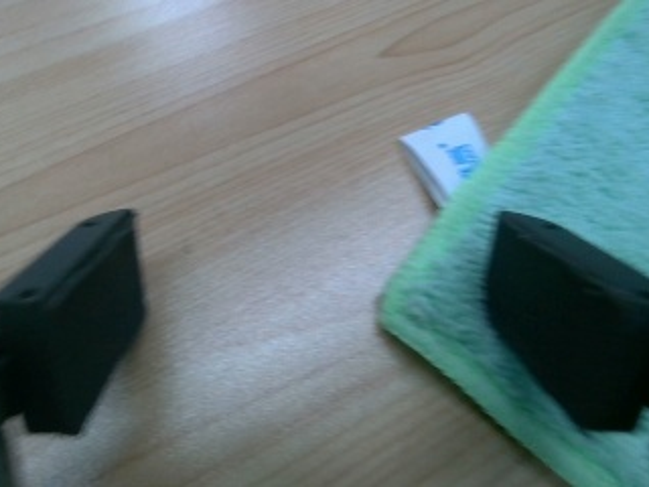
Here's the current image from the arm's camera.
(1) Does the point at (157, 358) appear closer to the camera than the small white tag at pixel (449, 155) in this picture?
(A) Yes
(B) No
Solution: (A)
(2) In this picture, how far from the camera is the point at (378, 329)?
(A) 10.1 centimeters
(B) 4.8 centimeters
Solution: (A)
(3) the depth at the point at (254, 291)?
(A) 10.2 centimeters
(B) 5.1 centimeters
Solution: (A)
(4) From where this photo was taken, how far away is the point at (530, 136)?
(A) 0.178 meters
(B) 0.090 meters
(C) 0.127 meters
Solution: (C)
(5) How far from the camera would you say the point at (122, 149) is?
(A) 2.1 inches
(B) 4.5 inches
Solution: (B)
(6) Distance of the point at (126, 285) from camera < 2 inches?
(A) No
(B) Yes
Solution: (A)
